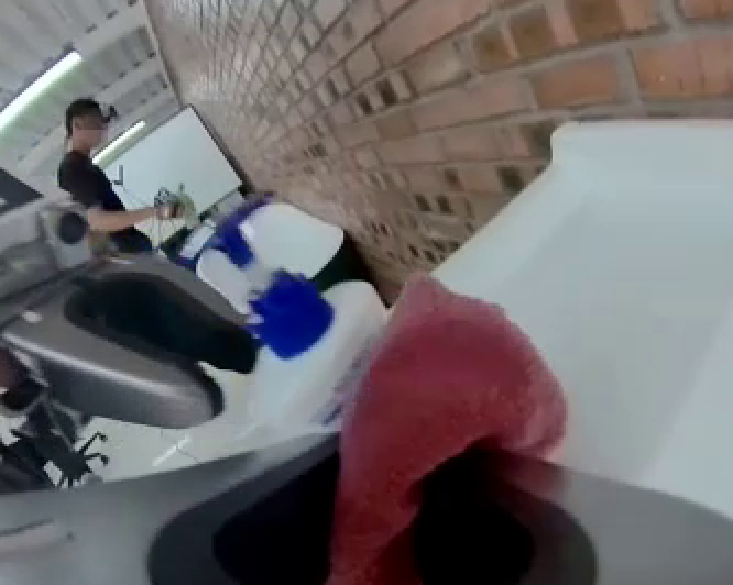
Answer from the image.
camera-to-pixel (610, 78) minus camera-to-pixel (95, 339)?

5.3 in

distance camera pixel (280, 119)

45.4 in

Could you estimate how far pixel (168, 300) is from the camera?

6.3 in

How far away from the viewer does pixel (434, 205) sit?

27.9 in

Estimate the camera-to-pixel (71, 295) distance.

4.9 in

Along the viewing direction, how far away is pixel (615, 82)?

9.4 in

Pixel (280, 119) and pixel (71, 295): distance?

48.9 in

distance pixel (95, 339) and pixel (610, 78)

17.0 in

